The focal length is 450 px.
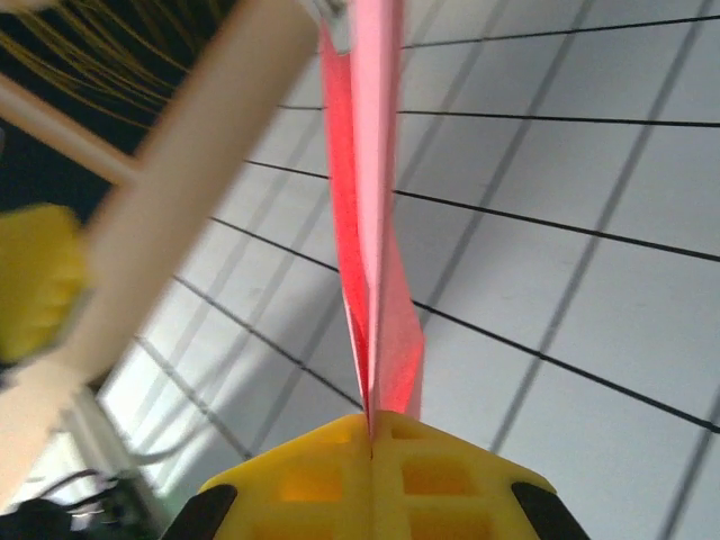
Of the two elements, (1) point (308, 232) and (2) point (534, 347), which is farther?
(1) point (308, 232)

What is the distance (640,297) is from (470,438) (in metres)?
0.149

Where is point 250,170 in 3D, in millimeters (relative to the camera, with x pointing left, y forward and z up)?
(160, 649, 153)

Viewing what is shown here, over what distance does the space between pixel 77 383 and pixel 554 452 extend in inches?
26.09

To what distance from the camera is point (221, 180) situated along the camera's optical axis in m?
0.706

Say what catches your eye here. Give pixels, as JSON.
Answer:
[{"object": "folded paper", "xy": [377, 225]}]

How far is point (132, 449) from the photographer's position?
1.733ft

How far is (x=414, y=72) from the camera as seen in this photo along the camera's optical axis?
0.528 m

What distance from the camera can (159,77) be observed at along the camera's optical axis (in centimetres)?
62.0

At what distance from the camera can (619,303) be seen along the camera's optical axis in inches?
11.67

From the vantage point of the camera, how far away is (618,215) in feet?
1.055

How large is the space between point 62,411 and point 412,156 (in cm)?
62.3

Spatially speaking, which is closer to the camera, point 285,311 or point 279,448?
point 279,448

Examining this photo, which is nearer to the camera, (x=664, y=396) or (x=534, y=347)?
(x=664, y=396)

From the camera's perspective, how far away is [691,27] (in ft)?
1.150

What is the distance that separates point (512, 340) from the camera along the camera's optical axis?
327 millimetres

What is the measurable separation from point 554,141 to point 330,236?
23.9 cm

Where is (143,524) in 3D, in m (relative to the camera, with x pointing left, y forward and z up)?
(0.223, 0.454, -0.258)
